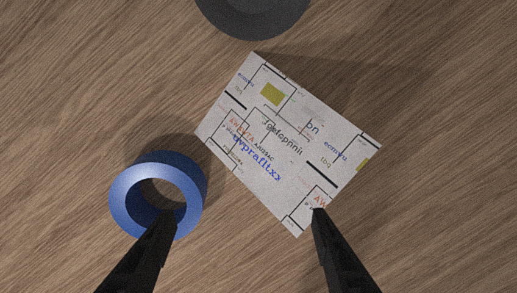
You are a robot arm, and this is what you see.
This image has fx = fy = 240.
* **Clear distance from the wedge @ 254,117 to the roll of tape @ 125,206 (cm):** 3
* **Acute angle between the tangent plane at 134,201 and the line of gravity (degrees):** 0
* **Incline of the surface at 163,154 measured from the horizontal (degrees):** 90
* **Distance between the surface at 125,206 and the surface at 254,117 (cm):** 20
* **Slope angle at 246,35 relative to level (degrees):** 21
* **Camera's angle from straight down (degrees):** 18
